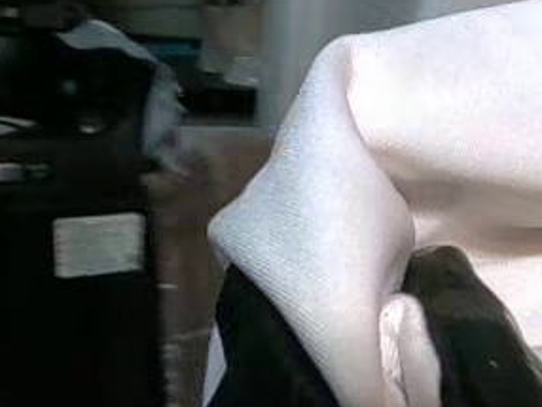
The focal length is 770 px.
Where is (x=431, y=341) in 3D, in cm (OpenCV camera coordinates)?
(1.5, 1.3, 7.1)

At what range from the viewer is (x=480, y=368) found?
0.221ft

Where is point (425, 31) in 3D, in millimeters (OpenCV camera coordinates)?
(20, -22, 100)

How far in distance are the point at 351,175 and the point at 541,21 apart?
37 mm

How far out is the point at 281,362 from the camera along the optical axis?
0.223 ft

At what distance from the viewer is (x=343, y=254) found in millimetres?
75

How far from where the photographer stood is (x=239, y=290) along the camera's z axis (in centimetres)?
7.4

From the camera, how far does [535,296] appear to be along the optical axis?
107 millimetres

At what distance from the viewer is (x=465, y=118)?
0.09 m

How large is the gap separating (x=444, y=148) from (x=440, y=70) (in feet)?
0.03

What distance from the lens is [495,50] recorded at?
0.10 meters

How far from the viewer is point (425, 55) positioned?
97 mm

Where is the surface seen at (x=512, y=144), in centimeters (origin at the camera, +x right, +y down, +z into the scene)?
(3.0, -0.7, 9.3)

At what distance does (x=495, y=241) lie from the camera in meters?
0.11

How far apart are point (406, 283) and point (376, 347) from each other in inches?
0.57
